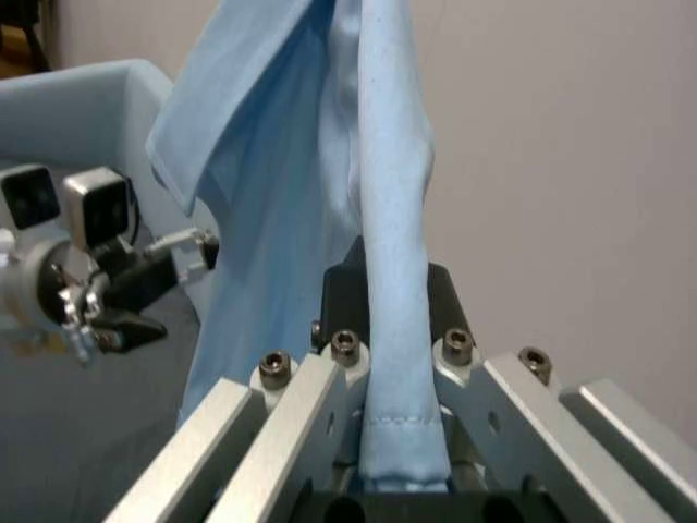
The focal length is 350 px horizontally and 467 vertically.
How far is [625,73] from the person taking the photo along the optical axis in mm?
512

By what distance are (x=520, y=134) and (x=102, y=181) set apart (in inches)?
23.86

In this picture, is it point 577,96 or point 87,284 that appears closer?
point 87,284

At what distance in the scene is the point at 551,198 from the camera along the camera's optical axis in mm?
586

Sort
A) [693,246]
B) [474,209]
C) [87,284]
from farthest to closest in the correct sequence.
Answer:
1. [474,209]
2. [693,246]
3. [87,284]

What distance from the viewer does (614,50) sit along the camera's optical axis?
1.696 feet

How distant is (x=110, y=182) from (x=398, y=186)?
0.923 ft

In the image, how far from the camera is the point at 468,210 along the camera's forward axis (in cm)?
67.5

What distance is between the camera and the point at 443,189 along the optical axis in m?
0.702

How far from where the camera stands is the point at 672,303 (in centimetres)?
50.1

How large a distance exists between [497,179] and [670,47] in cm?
25.6

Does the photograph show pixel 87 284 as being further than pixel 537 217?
No

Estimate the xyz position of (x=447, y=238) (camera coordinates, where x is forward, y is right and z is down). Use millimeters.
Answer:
(706, 203, -38)

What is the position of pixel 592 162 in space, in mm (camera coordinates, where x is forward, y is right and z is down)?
(546, 387, -117)

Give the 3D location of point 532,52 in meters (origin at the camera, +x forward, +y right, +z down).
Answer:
(0.584, 0.312, -0.263)

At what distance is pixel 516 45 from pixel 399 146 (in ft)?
1.988

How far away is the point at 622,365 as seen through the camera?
54.3 cm

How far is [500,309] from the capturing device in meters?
0.655

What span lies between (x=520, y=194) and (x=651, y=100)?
0.639 feet

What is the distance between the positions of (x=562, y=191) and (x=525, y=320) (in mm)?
177

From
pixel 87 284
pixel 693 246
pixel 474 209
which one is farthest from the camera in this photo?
pixel 474 209

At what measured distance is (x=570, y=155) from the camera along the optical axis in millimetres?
564
